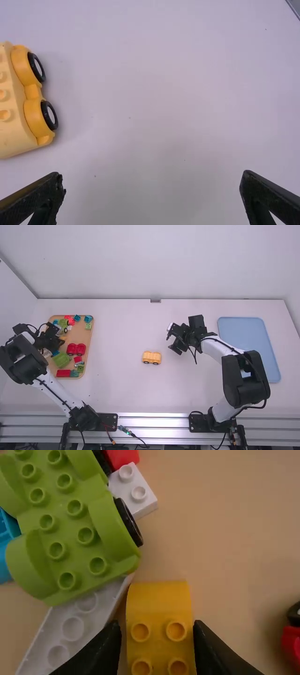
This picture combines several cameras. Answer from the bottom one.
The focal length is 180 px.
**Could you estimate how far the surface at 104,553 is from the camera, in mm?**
86

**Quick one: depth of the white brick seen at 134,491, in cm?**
10.9

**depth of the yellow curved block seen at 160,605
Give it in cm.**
8.7

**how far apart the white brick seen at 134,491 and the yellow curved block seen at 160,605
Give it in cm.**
6.8

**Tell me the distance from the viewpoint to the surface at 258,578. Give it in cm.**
10.5

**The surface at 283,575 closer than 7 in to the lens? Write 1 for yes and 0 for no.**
1

